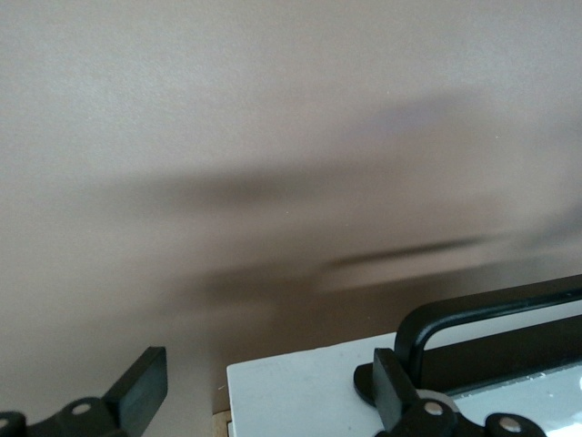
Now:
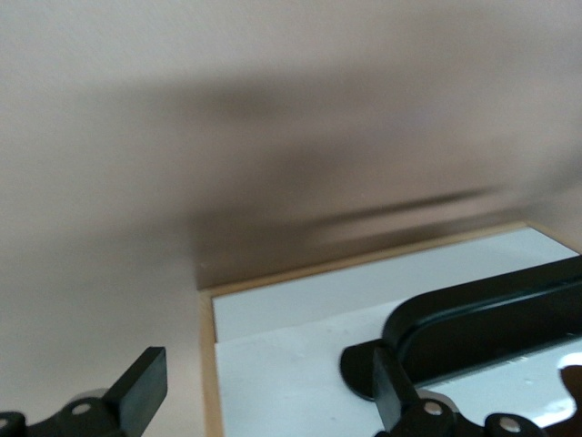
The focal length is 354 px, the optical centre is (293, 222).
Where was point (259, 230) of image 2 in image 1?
[273, 353]
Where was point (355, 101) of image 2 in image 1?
[357, 239]
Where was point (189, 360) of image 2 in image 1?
out of view
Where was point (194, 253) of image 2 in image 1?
[212, 376]
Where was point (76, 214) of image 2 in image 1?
[111, 343]
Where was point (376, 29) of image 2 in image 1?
[373, 185]
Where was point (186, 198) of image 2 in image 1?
[210, 326]
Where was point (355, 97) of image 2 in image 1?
[357, 237]
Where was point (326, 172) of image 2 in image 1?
[334, 299]
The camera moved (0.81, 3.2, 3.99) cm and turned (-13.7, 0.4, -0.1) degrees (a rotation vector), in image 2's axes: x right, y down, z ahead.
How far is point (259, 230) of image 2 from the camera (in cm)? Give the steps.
Same point in image 1: (273, 353)
Lens distortion: small
Corrected for the turn = (273, 353) rotated by (13.7, -0.4, 0.1) degrees = (272, 263)
Parallax in y = 263 - 230 = 33 px
Pixels from centre = 263 - 222 = 41 px
Depth = (focal length · move down - pixels from centre · move ahead) / parallax = (354 · 3.2 - 41 · 3.99) / 33 = (1132.8 - 163.59) / 33 = 969.21 / 33 = 29.4 cm
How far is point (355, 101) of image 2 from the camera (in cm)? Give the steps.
Same point in image 1: (357, 239)
Lens distortion: small
Corrected for the turn = (357, 239) rotated by (13.7, -0.4, 0.1) degrees = (356, 154)
Parallax in y = 154 - 101 = 53 px
Pixels from centre = 154 - 222 = -68 px
Depth = (focal length · move down - pixels from centre · move ahead) / parallax = (354 · 3.2 - (-68) · 3.99) / 53 = (1132.8 - (-271.32)) / 53 = 1404.12 / 53 = 26.5 cm
